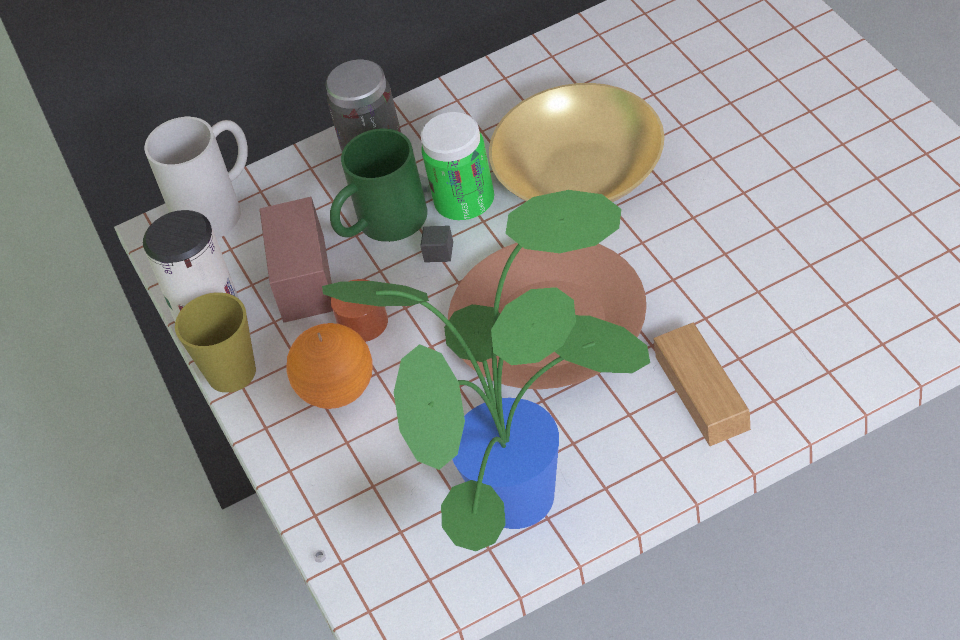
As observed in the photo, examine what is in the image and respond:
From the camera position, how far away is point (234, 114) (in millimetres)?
2105

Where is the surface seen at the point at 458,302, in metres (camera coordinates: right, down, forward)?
(-0.020, -0.017, 1.737)

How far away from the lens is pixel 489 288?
1.755 meters

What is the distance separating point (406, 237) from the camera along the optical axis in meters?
1.831

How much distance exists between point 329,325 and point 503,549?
27.0 centimetres

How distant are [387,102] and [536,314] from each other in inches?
19.57

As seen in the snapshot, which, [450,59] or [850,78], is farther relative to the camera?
[450,59]

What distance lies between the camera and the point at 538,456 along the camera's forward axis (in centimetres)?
152.9

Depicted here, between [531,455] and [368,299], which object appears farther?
[531,455]

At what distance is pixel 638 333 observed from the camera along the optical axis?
1678 mm

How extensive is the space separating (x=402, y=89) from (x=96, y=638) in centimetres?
85.6

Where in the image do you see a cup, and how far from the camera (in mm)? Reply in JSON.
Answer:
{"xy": [218, 340], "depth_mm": 1746}

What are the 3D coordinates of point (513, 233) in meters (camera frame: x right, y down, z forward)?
(0.024, -0.063, 1.330)

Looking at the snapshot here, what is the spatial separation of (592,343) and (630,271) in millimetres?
255

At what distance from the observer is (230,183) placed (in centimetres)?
185.7

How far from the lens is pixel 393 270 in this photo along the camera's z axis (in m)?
1.805

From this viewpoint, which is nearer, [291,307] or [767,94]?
[291,307]

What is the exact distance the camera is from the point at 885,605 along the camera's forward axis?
2308 millimetres
